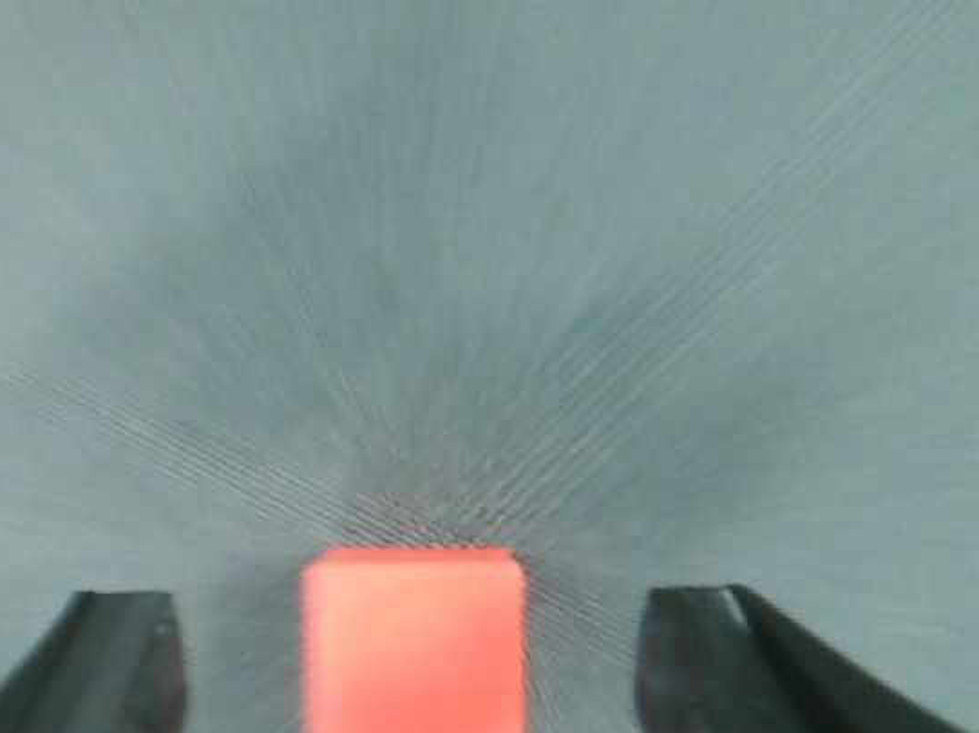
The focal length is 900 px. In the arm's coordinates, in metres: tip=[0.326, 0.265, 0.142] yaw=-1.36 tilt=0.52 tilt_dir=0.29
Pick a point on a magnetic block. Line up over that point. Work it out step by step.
Magnetic block: at (413, 632)
Spot straight below the gripper: (406, 602)
Error right in the picture ≈ 0.002 m
Error up in the picture ≈ -0.006 m
Picture right, in the arm's axes = (cos(yaw), sin(yaw)) = (cos(-1.36), sin(-1.36)) = (0.209, -0.978)
Picture up, in the arm's axes = (-sin(yaw), cos(yaw)) = (0.978, 0.209)
Move = error right × picture right + error up × picture up = 0.002 × (0.209, -0.978) + (-0.006) × (0.978, 0.209) = (-0.005, -0.003) m
New position = tip + move = (0.326, 0.265) + (-0.005, -0.003) = (0.321, 0.262) m
Distance to move = √((-0.005)² + (-0.003)²) = 0.006 m
Lined up before the move (within 0.02 m)? 0.006 < 0.02, so yes
